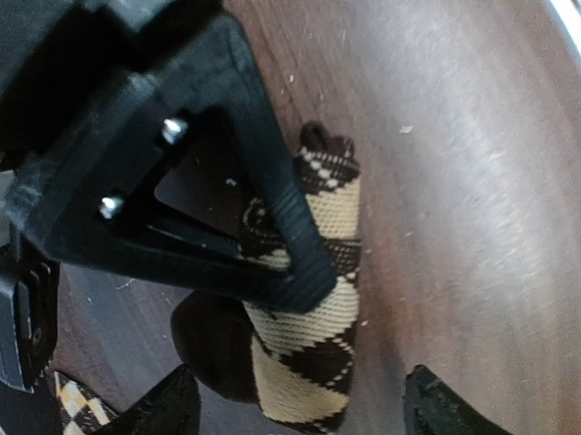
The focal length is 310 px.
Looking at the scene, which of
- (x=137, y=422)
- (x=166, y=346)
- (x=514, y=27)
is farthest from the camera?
(x=166, y=346)

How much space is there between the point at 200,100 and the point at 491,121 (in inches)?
3.87

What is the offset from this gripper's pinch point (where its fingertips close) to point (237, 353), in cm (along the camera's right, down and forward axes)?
(-2.7, 0.0, 2.6)

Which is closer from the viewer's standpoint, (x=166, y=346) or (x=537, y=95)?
(x=537, y=95)

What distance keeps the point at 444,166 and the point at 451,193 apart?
0.033 ft

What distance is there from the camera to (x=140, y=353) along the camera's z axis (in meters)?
0.156

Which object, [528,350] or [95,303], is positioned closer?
[528,350]

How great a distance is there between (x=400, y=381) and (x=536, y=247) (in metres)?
0.079

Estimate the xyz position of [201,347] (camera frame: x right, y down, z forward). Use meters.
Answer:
(-0.043, 0.054, 0.124)

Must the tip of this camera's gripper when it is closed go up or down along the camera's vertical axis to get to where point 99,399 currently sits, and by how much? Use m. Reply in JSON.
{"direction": "down", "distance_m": 0.085}

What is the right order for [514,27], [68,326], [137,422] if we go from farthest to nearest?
[68,326] > [514,27] > [137,422]

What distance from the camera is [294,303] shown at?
8.7cm

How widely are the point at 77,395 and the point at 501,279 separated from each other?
0.980ft

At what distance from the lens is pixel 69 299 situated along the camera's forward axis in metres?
0.170

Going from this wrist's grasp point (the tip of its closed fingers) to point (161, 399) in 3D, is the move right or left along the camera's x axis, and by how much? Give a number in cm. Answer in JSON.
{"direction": "left", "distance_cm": 3.9}

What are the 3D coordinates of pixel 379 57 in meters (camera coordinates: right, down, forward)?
(0.030, -0.063, 0.100)

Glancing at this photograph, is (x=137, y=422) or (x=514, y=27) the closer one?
(x=137, y=422)

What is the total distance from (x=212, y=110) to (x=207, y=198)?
70mm

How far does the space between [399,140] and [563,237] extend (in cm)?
7.8

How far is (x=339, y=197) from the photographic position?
0.088 m

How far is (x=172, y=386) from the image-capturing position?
7.6 cm

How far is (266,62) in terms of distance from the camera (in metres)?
0.111

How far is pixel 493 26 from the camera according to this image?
8.5cm

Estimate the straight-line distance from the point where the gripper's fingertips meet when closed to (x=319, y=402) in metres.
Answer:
0.010

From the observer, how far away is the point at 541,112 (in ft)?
0.280

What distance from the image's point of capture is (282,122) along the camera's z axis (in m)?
0.113

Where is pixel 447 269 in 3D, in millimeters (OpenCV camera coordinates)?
(56, 16, 105)
